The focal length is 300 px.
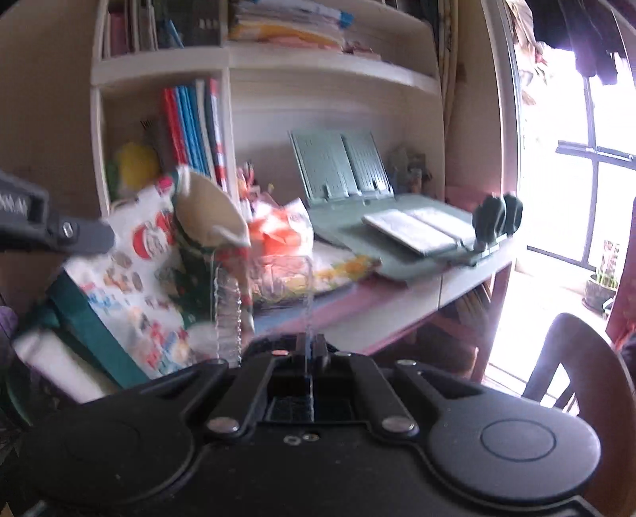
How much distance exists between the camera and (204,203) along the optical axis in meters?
0.199

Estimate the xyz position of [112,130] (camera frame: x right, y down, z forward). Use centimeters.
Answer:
(-49.9, -34.8, 54.8)

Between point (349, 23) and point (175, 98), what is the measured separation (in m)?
0.525

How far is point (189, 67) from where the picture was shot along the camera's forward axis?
477mm

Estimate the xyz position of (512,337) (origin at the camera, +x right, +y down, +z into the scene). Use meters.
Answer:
(1.110, 0.372, 1.346)

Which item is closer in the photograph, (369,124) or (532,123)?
(369,124)

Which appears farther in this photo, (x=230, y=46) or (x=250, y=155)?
(x=250, y=155)

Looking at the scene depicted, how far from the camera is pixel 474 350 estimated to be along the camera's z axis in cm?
114.2

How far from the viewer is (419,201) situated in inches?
32.13

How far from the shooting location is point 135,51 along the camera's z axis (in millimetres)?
409

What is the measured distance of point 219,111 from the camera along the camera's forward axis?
1.774 feet

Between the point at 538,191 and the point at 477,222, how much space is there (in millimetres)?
2278

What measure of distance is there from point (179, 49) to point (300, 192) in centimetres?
51.6

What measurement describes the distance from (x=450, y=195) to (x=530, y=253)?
176.7 centimetres

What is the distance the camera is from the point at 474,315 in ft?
3.606

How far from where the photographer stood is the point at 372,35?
863 mm

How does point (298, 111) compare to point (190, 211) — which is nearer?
point (190, 211)

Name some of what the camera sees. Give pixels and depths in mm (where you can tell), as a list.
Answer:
- desk [398, 302]: 460 mm
- clear plastic wrapper [284, 275]
